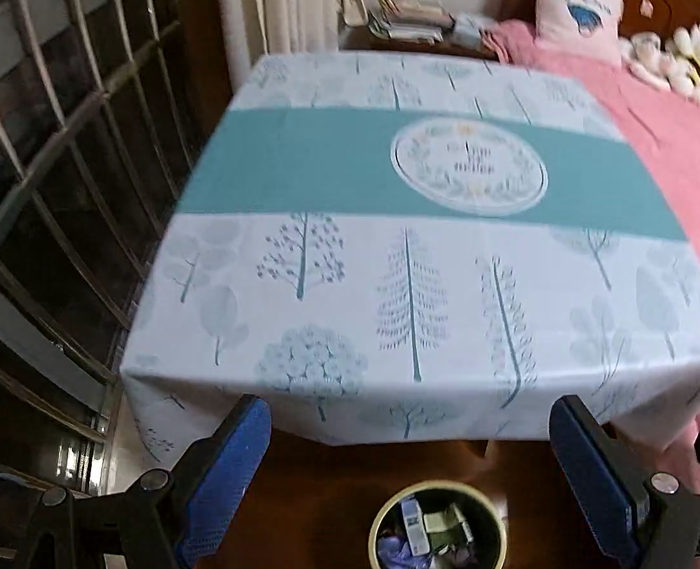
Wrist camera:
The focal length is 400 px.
Tell me how far into the scene the spot at pixel <541, 525> sits, measured from the camera.
A. 254.9 cm
B. 137.6 cm
C. 40.1 cm
D. 74.3 cm
D. 74.3 cm

Tell me how far into the scene the spot at pixel <455, 40> sits, measured from the camera.
A. 115.1 cm
B. 63.3 cm
A. 115.1 cm

Tell me how far into the scene the spot at pixel <507, 559> sits, measured from the camera.
A. 23.4 cm
B. 13.5 cm
C. 40.6 cm
D. 70.2 cm
D. 70.2 cm

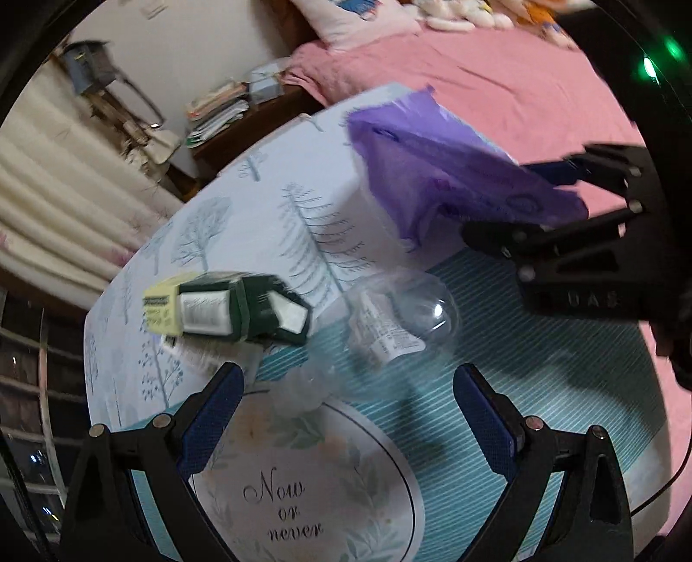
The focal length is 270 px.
Tell me how far into the scene the spot at pixel <372, 213> sits, measured from the camera.
A. 4.8 cm
B. 9.8 cm
C. 20.1 cm
C. 20.1 cm

Tell me how far into the scene the spot at pixel <257, 145> sits, measured from the camera.
A. 68.7 cm
B. 132.9 cm
A. 68.7 cm

Tell me how far into the scene the spot at pixel <309, 218> sits, measured from the camera.
A. 21.8 cm
B. 46.9 cm
A. 21.8 cm

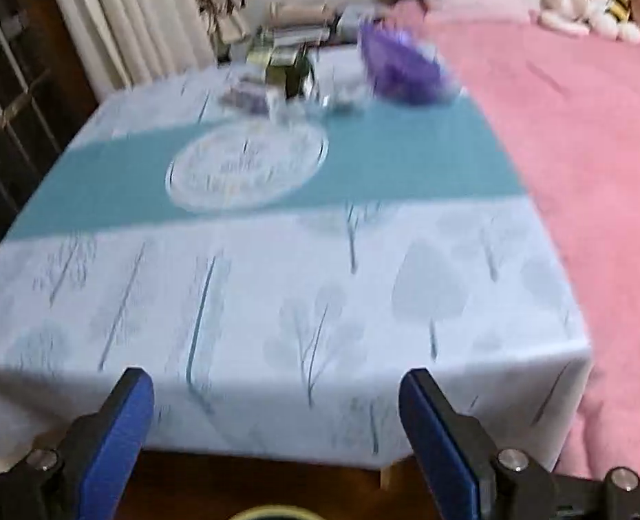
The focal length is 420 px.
Tell me how far into the scene the spot at pixel <283, 40> sits, measured from the camera.
A. 65.9 cm
B. 127.0 cm
C. 34.2 cm
B. 127.0 cm

Tell me how far into the scene the spot at pixel <445, 239> sits, measured from the camera.
A. 36.5 cm
B. 10.7 cm
C. 19.8 cm
A. 36.5 cm

Tell me how far into the scene the spot at pixel <451, 322> sits, measured from the camera.
A. 64.0 cm
B. 30.7 cm
B. 30.7 cm

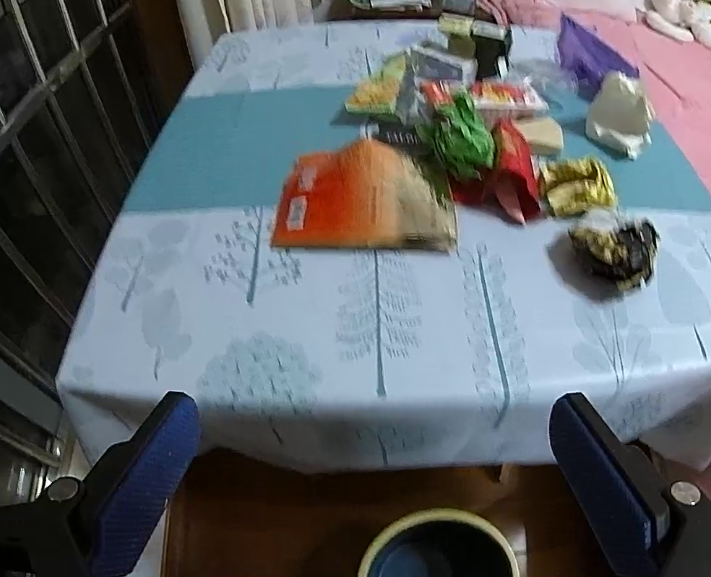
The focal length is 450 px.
Tell me how far into the scene the spot at pixel <412, 424> sits, measured from the camera.
A. 60.4 cm
B. 15.8 cm
C. 117.9 cm
D. 30.9 cm
D. 30.9 cm

Tell me how far into the scene the spot at pixel <557, 118> sits, measured from the camera.
A. 83.5 cm
B. 47.4 cm
B. 47.4 cm

Tell me how far into the scene the spot at pixel <383, 172> sits, measured from the camera.
A. 19.9 cm
B. 37.5 cm
C. 10.6 cm
D. 70.6 cm
B. 37.5 cm

